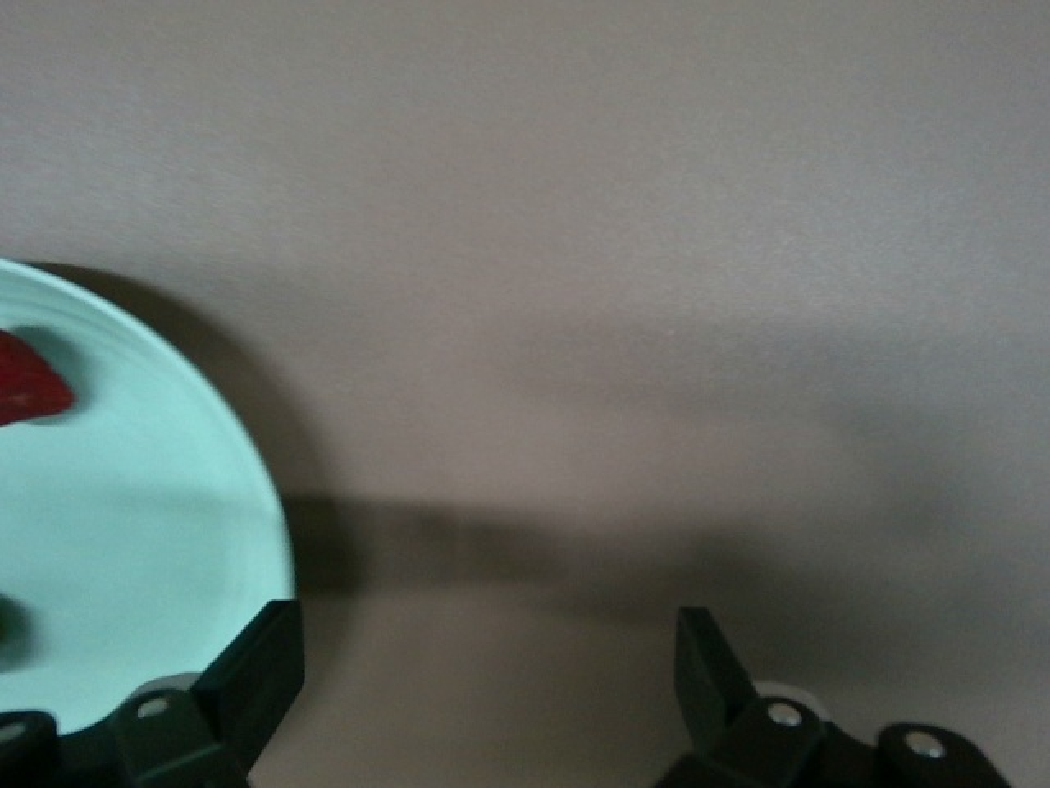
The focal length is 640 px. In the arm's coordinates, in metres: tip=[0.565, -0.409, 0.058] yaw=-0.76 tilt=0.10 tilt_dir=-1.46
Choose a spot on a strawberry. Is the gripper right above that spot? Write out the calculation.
Strawberry: at (35, 393)
Spot straight below the gripper: (487, 550)
Error right in the image ≈ -0.135 m
Error up in the image ≈ 0.064 m
Image right, in the arm's axes = (cos(yaw), sin(yaw)) = (cos(-0.76), sin(-0.76)) = (0.725, -0.689)
Image up, in the arm's axes = (-sin(yaw), cos(yaw)) = (0.689, 0.725)
Move = error right · image right + error up · image up = -0.135 · (0.725, -0.689) + 0.064 · (0.689, 0.725) = (-0.054, 0.139) m
Target = tip + move = (0.565, -0.409) + (-0.054, 0.139) = (0.511, -0.270) m
Length of the move = √((-0.054)² + 0.139²) = 0.149 m
Lined up (within 0.02 m)? 0.149 ≥ 0.02, so no
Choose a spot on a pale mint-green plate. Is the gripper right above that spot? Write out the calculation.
Pale mint-green plate: at (143, 534)
Spot straight below the gripper: (487, 550)
Error right in the image ≈ -0.116 m
Error up in the image ≈ 0.013 m
Image right, in the arm's axes = (cos(yaw), sin(yaw)) = (cos(-0.76), sin(-0.76)) = (0.725, -0.689)
Image up, in the arm's axes = (-sin(yaw), cos(yaw)) = (0.689, 0.725)
Move = error right · image right + error up · image up = -0.116 · (0.725, -0.689) + 0.013 · (0.689, 0.725) = (-0.075, 0.089) m
Target = tip + move = (0.565, -0.409) + (-0.075, 0.089) = (0.490, -0.320) m
Length of the move = √((-0.075)² + 0.089²) = 0.116 m
Lined up (within 0.02 m)? 0.116 ≥ 0.02, so no
